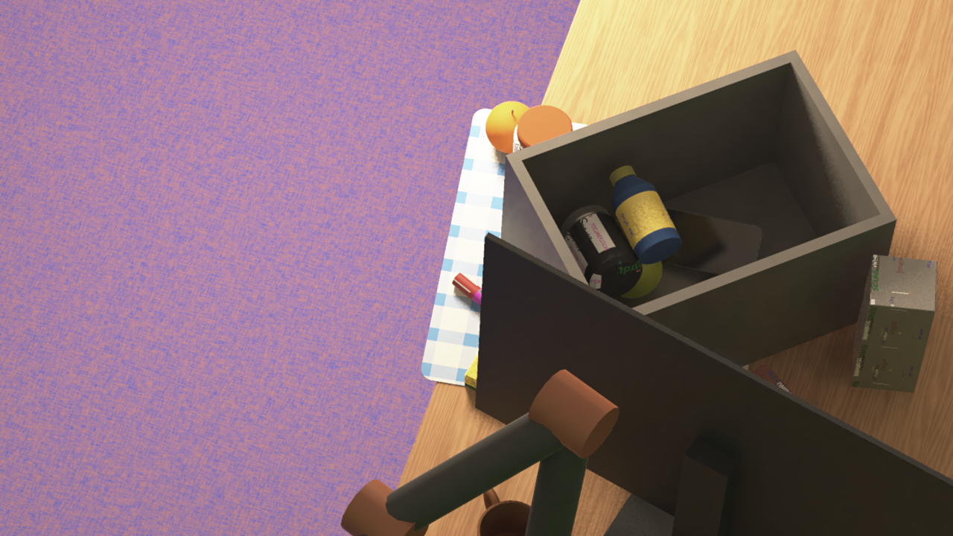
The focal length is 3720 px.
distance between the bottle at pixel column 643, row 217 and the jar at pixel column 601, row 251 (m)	0.06
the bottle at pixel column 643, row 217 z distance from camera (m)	4.37
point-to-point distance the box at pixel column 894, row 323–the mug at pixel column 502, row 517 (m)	0.51
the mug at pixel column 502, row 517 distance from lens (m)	4.29
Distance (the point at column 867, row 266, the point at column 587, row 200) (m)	0.35
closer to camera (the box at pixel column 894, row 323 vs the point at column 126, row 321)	box at pixel column 894, row 323
